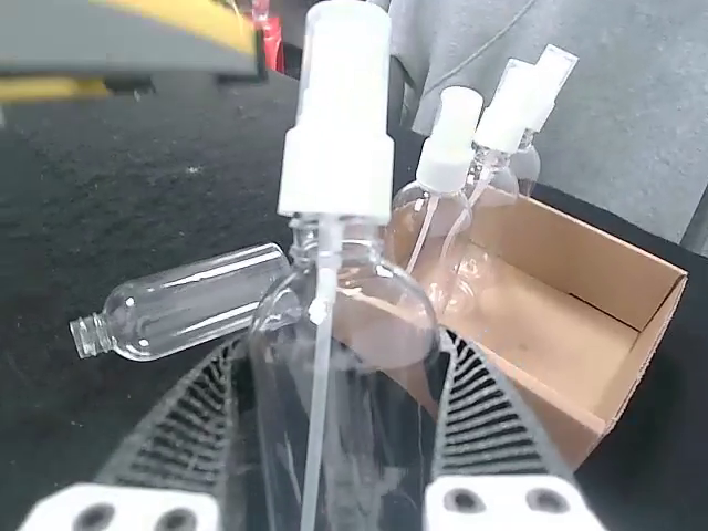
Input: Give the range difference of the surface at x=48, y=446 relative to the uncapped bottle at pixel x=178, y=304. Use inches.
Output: That's about -1.7 inches.
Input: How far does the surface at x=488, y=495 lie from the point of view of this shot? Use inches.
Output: It's 3.2 inches away.
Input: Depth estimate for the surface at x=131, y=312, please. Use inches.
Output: The camera is 9.9 inches from the surface at x=131, y=312.
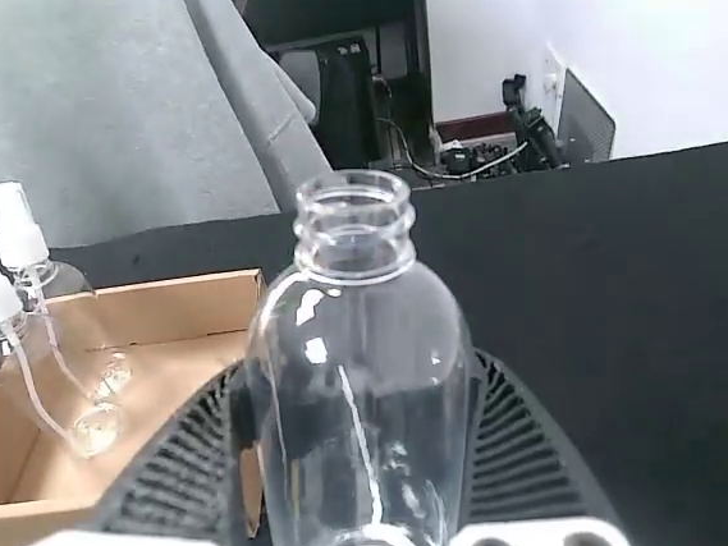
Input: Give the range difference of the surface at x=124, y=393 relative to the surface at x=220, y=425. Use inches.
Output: That's about 11.1 inches.
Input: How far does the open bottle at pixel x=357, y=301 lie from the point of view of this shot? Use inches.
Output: It's 4.0 inches away.
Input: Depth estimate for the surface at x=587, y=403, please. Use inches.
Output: The camera is 12.3 inches from the surface at x=587, y=403.
